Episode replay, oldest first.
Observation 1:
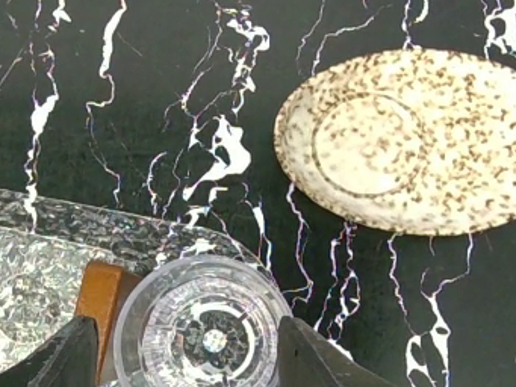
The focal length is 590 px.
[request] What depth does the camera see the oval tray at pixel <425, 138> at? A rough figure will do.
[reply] ~38 centimetres.
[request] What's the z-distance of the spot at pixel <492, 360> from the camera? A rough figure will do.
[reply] ~35 centimetres.
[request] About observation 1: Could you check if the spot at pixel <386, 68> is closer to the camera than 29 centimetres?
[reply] No.
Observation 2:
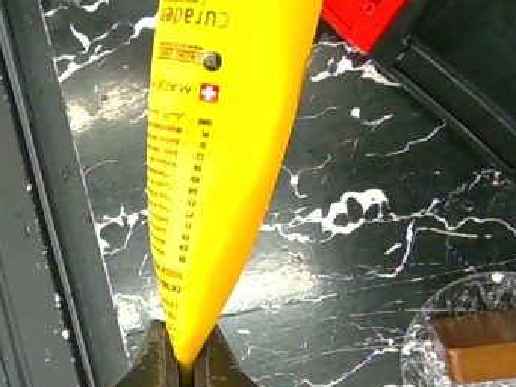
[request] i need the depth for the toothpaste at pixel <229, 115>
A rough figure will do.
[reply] ~11 centimetres.
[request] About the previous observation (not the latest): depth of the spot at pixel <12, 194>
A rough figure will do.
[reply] ~37 centimetres.
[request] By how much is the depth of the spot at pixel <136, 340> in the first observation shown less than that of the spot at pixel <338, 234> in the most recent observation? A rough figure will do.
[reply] 13 centimetres.
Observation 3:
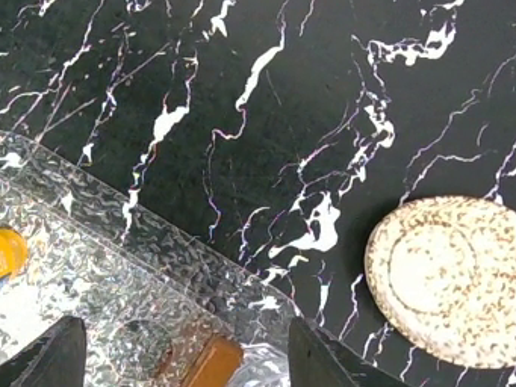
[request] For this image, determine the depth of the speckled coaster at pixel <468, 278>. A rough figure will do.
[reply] ~43 centimetres.
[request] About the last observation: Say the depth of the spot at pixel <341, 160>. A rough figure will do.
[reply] ~41 centimetres.
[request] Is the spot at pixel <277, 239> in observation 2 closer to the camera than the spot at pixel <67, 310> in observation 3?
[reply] No.
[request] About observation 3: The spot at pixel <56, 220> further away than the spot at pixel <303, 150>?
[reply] No.
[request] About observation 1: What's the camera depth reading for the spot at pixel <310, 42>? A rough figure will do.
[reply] ~40 centimetres.
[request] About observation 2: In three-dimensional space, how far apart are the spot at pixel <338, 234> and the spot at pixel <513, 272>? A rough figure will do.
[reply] ~11 centimetres.
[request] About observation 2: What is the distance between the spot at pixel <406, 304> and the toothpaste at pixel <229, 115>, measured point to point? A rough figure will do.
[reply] ~31 centimetres.
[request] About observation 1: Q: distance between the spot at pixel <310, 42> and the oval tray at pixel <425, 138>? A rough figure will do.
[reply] ~9 centimetres.
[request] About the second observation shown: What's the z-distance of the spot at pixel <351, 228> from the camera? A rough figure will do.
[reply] ~40 centimetres.
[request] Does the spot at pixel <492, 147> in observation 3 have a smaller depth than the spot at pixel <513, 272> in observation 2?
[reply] No.
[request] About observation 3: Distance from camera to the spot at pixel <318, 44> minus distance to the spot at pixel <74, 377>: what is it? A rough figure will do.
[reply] ~28 centimetres.
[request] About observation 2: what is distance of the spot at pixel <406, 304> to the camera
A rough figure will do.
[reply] ~39 centimetres.
